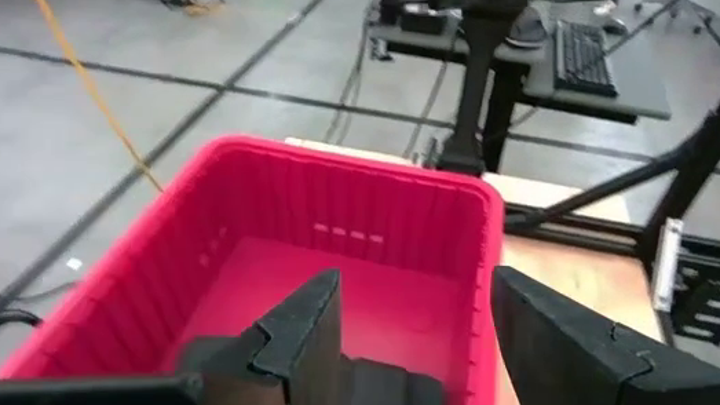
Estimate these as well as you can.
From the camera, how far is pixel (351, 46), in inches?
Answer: 134.8 in
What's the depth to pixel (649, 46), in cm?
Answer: 141.7 cm
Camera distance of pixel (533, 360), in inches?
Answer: 3.2 in
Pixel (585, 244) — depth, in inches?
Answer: 31.4 in
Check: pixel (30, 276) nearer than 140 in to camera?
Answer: yes
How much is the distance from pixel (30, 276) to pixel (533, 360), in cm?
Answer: 212.2 cm
